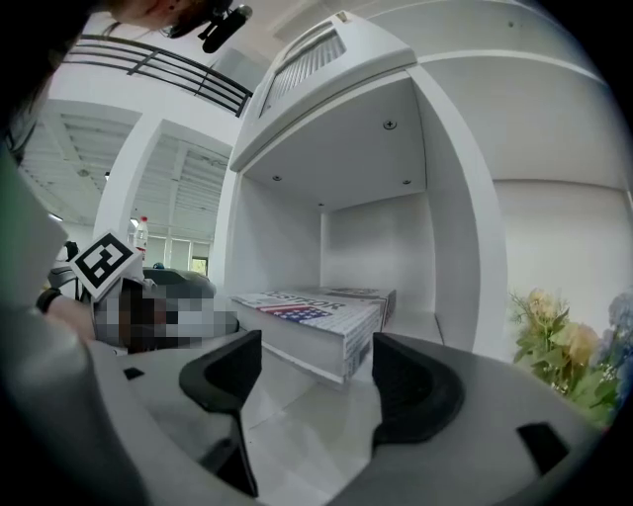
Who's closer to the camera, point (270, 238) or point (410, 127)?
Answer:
point (410, 127)
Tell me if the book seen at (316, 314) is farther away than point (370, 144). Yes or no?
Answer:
No
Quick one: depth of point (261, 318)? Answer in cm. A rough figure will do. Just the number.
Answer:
12
